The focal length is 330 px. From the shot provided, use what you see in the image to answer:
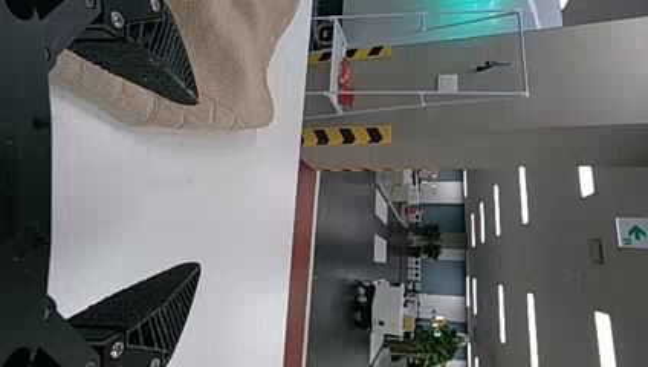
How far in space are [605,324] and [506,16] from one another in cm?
309.9

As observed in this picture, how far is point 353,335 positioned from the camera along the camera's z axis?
4758 millimetres

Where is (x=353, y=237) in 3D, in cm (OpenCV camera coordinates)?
(36.2, 81.3, 485.4)

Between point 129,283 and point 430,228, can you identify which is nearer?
point 129,283

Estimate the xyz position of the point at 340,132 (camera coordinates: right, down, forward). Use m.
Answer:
(0.078, -0.349, 2.331)

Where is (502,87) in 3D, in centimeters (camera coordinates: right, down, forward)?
(109.0, -59.3, 207.6)

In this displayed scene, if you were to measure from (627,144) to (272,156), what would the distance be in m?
2.514

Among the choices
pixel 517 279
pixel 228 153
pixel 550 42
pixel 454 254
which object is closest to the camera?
pixel 228 153

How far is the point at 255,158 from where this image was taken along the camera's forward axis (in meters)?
0.480

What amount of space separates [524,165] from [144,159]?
9.509 feet

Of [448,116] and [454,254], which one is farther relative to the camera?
[454,254]

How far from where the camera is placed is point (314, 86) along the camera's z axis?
8.063 feet

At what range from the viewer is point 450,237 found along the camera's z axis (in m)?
13.629

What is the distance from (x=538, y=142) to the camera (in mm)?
2156

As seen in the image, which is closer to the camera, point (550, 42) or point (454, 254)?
point (550, 42)

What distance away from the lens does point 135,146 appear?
0.924 ft

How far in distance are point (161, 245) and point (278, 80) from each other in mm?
342

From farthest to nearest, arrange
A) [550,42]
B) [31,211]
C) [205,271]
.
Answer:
[550,42]
[205,271]
[31,211]

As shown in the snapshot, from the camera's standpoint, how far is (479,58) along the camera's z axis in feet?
7.092

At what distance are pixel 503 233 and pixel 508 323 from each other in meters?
1.928

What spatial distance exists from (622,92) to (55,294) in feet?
8.337

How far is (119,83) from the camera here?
0.811 feet

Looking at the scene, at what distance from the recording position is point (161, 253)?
0.310 meters
